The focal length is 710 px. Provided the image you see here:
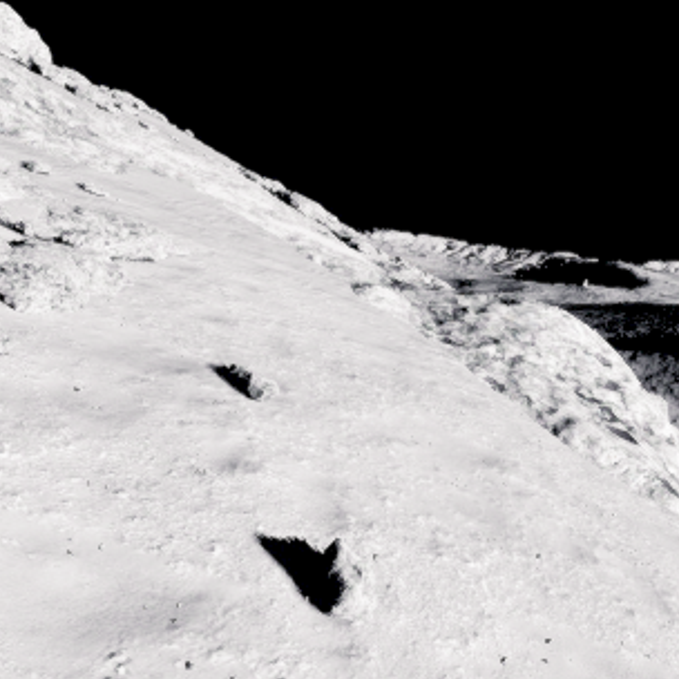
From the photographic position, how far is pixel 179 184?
1969 cm

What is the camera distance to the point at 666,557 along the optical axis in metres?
9.70

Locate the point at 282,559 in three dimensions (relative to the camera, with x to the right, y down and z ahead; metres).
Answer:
(-0.44, 1.84, 5.97)

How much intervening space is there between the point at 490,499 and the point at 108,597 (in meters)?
5.06

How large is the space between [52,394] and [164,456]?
1241 mm

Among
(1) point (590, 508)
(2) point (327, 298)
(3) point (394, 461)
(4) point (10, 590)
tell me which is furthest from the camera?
(2) point (327, 298)

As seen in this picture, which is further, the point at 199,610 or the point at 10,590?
the point at 199,610

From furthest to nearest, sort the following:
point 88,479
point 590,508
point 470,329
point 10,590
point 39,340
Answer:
point 470,329 > point 590,508 > point 39,340 > point 88,479 > point 10,590

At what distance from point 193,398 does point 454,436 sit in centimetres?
393

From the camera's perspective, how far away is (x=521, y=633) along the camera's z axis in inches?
243

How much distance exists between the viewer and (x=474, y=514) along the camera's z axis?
26.5 feet

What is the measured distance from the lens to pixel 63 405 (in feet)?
23.1

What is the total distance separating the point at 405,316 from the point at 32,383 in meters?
10.4

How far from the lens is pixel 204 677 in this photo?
14.8 feet

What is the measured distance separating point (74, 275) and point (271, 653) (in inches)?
249

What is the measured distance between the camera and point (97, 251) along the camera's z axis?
36.4 feet

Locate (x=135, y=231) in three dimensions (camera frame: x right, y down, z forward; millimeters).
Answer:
(-3132, -1675, 12093)

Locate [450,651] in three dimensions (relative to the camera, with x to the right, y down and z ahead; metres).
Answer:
(0.91, 2.53, 5.59)

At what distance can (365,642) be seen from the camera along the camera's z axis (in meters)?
5.35

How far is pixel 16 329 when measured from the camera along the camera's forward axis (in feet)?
26.7

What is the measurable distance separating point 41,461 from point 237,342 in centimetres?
449

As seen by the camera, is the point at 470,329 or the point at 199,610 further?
the point at 470,329

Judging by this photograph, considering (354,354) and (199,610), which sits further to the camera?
(354,354)
